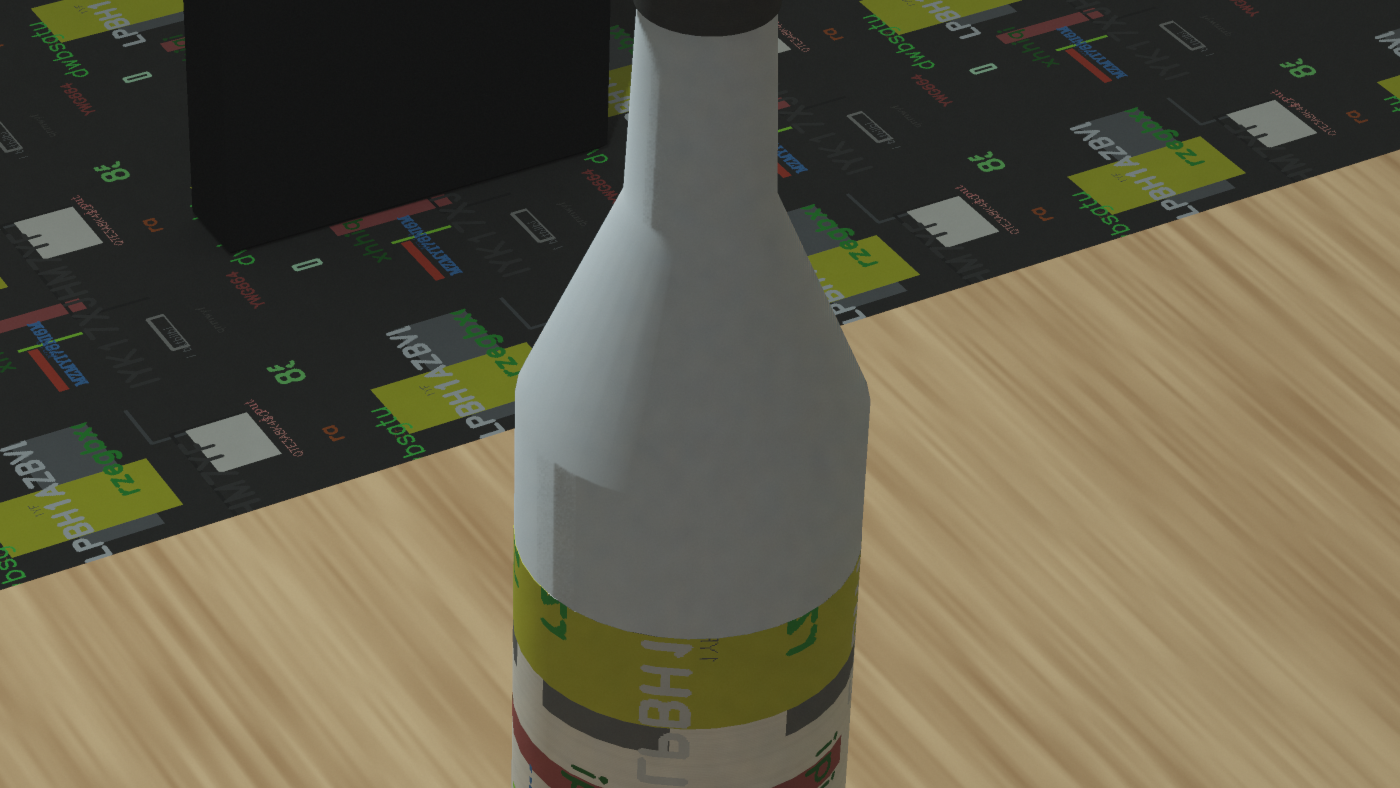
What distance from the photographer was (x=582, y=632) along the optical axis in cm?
92.8

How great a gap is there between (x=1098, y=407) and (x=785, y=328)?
0.37m

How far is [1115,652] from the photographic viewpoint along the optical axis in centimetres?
116.0

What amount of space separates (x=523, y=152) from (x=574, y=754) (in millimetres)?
1617

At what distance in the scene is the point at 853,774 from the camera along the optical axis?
1116 millimetres

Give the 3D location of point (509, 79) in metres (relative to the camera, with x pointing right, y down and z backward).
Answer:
(-0.110, -0.182, -2.514)

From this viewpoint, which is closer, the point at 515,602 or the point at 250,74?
the point at 515,602

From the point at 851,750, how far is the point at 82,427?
127.2 centimetres

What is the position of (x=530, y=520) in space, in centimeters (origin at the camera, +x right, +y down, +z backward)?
(-3.6, 2.7, -92.8)

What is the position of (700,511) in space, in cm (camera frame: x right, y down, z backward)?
(0.0, 2.4, -90.0)

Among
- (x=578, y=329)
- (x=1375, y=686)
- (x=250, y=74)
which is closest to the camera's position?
(x=578, y=329)

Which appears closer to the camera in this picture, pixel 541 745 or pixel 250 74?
pixel 541 745

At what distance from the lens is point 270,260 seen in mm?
2475

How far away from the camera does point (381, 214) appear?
2.52m

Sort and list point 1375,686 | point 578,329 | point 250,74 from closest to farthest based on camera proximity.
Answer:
point 578,329 < point 1375,686 < point 250,74

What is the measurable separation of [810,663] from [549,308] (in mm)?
1514

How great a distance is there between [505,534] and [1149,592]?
0.18 metres

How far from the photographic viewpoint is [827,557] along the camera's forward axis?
924 mm

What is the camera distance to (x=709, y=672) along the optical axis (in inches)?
36.42

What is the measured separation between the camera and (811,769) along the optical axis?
95.7 cm

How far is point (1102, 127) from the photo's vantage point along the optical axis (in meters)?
2.62
